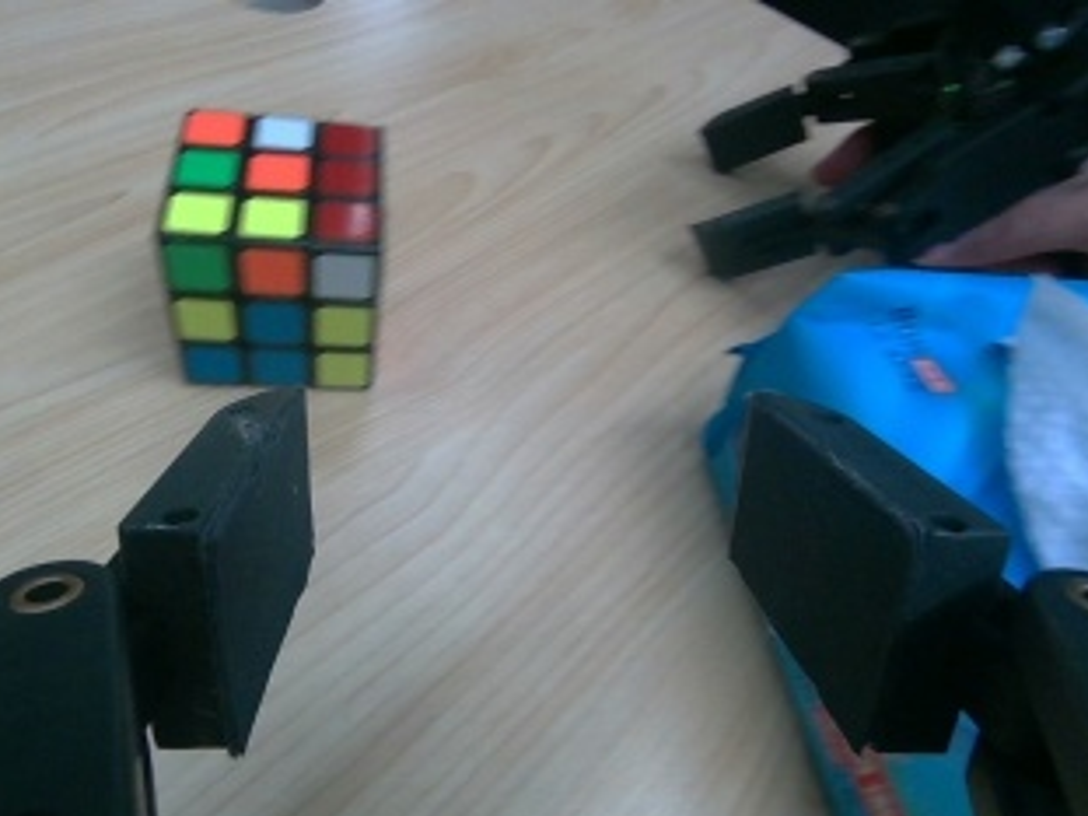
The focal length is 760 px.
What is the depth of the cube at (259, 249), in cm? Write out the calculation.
Physical span ≈ 5.4 cm
Opposite edges: (158, 244), (378, 255)
Apparent span = √((378 - 158)² + (255 - 244)²) = 220 px
Distance from the camera = focal length × physical span / apparent span = 760 × 5.4 / 220 = 18.7 cm
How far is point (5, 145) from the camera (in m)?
0.280
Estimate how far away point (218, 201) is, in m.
0.191
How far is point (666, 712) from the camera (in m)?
0.186
